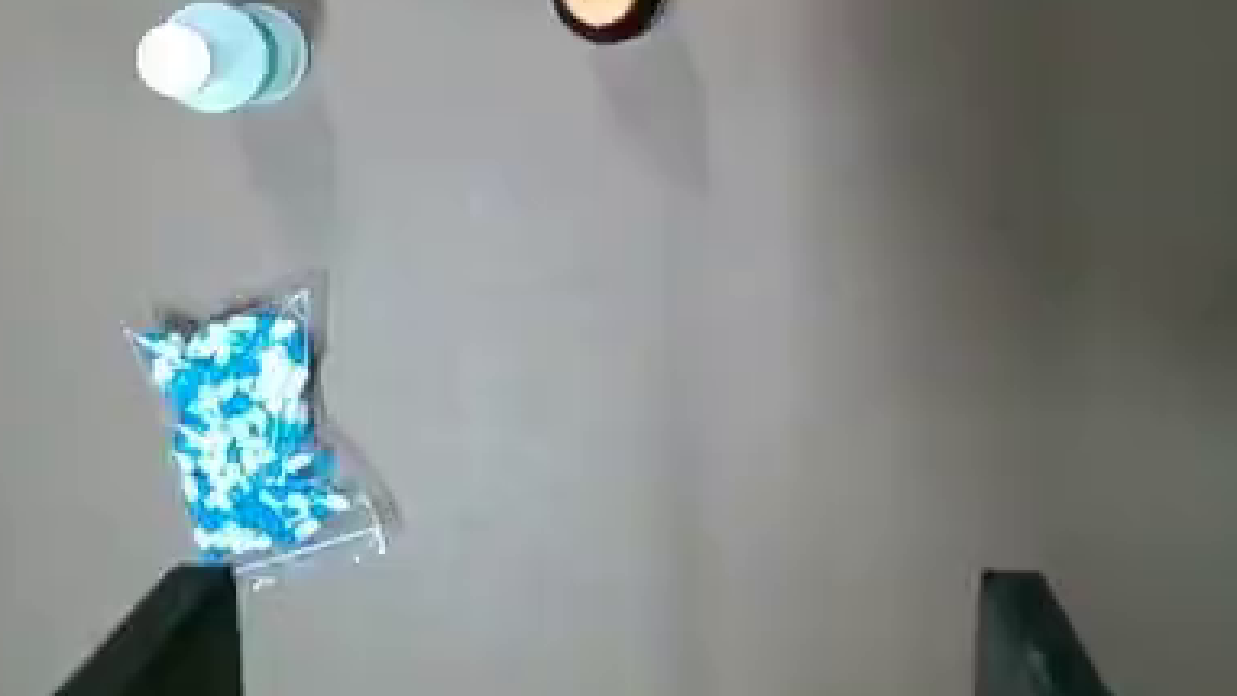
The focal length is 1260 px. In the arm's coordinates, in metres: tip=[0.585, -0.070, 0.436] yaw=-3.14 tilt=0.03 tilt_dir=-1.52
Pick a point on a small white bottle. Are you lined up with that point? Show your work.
Small white bottle: at (218, 59)
Spot straight below the gripper: (682, 199)
Error right in the image ~ -0.186 m
Error up in the image ~ 0.066 m
Image right, in the arm's axes = (cos(yaw), sin(yaw)) = (cos(-3.14), sin(-3.14)) = (-1.000, -0.002)
Image up, in the arm's axes = (-sin(yaw), cos(yaw)) = (0.002, -1.000)
Move = error right * image right + error up * image up = -0.186 * (-1.000, -0.002) + 0.066 * (0.002, -1.000) = (0.186, -0.066) m
Target = tip + move = (0.585, -0.070) + (0.186, -0.066) = (0.771, -0.136) m
Length of the move = sqrt(0.186**2 + (-0.066)**2) = 0.197 m
Lined up (within 0.02 m)? 0.197 >= 0.02, so no
